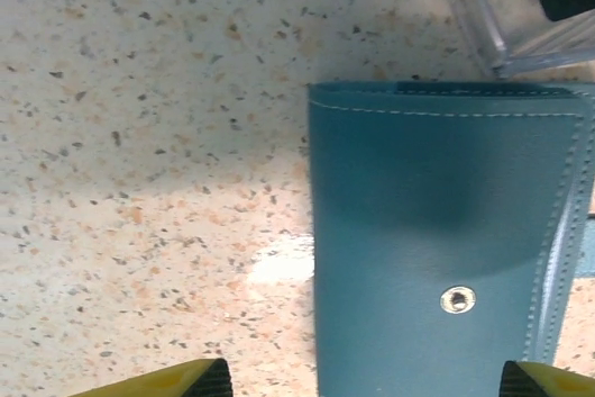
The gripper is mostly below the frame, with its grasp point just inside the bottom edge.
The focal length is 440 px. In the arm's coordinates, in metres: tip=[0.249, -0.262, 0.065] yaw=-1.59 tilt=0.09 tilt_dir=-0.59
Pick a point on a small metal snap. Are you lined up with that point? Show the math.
Small metal snap: pixel (457, 300)
Spot straight below the gripper: (360, 297)
Gap right in the picture ≈ 0.026 m
Gap up in the picture ≈ 0.000 m
Picture right, in the arm's axes = (cos(yaw), sin(yaw)) = (cos(-1.59), sin(-1.59)) = (-0.019, -1.000)
Picture up, in the arm's axes = (-sin(yaw), cos(yaw)) = (1.000, -0.019)
Move = gap right · picture right + gap up · picture up = 0.026 · (-0.019, -1.000) + 0.000 · (1.000, -0.019) = (0.000, -0.026) m
New position = tip + move = (0.249, -0.262) + (0.000, -0.026) = (0.249, -0.288) m
Length of the move = √(0.000² + (-0.026)²) = 0.026 m
Lined up (within 0.02 m)? 0.026 ≥ 0.02, so no
